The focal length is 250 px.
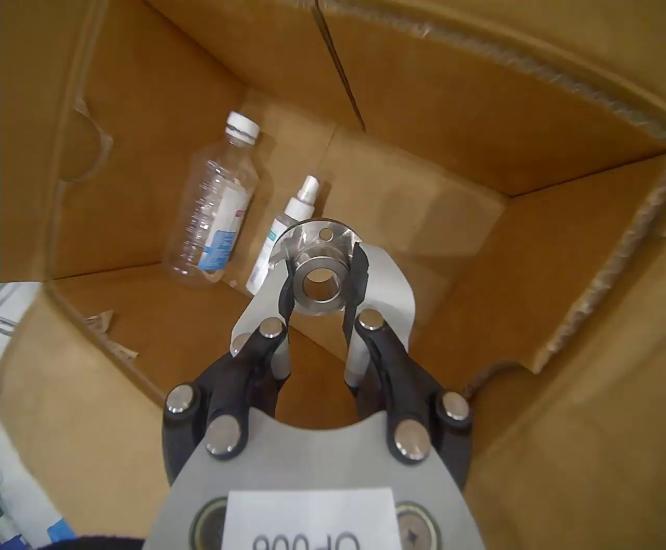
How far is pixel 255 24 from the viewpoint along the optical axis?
0.430 ft

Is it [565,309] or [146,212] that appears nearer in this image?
[565,309]

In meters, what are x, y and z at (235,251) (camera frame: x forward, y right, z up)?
(0.304, -0.108, 0.021)

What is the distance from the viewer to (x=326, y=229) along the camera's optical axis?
0.127 metres

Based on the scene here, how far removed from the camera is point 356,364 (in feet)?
0.275

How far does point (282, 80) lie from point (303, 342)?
253mm

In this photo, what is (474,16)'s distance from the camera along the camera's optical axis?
0.071m

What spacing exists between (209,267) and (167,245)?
0.181 ft

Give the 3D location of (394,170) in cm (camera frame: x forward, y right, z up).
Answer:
(23.6, 6.6, 9.4)

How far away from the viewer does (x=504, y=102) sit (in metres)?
0.096

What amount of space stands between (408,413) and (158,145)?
10.71 inches

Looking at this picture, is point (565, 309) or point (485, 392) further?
point (485, 392)

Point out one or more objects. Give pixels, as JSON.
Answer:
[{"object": "metal ring", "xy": [317, 284]}]

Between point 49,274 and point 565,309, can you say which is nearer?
point 565,309

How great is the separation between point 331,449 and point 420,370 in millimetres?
35

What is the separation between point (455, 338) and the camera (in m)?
0.171

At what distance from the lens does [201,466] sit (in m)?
0.053

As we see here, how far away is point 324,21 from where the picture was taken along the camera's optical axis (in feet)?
0.335
